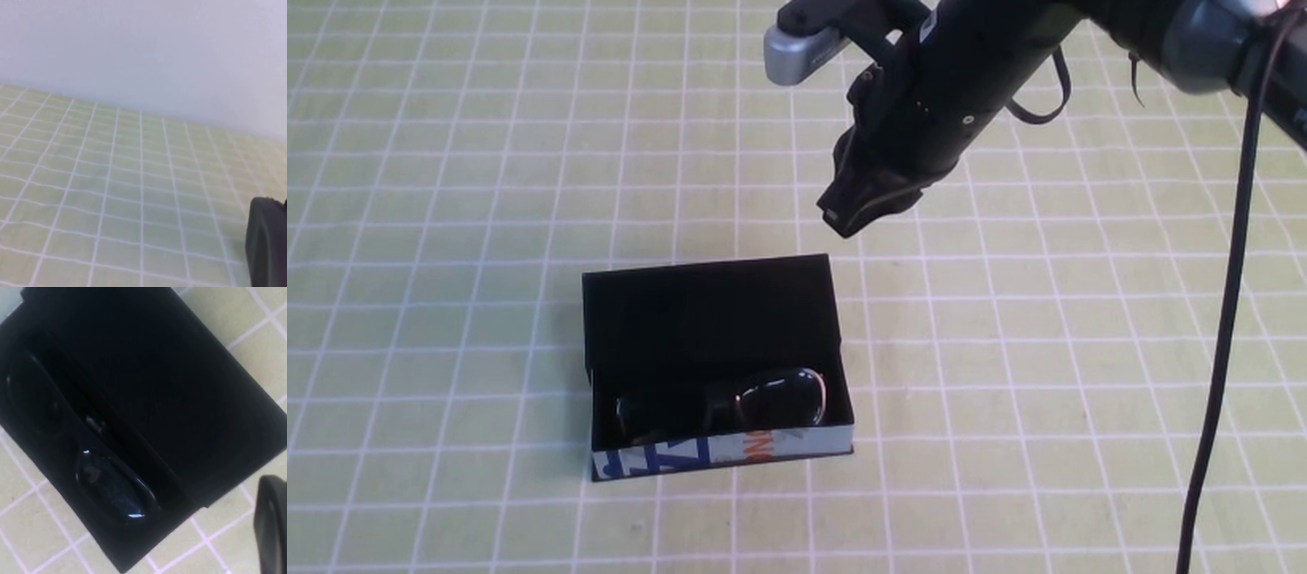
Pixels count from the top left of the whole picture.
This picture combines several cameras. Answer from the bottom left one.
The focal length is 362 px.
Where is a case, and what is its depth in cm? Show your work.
Location: (155, 388)
Endpoints: (37, 466), (205, 327)
Apparent span = sqrt((205 - 37)^2 + (466 - 327)^2) = 218 px
True span ≈ 13.0 cm
Depth = focal length * true span / apparent span = 362 * 13.0 / 218 = 21.6 cm
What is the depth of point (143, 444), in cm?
20.5
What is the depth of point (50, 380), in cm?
21.9
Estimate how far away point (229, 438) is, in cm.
19.3
